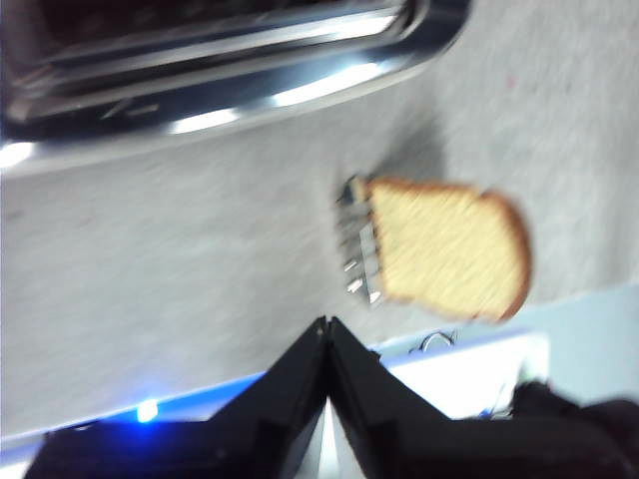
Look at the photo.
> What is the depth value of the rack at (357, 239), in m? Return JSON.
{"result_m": 0.418}
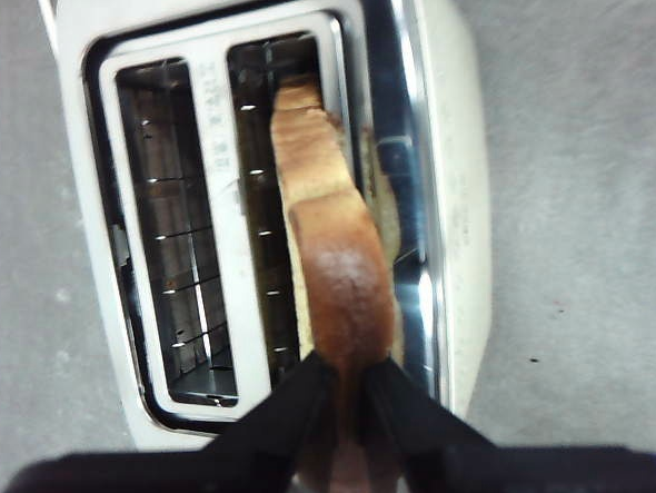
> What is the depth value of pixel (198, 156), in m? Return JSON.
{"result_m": 0.254}
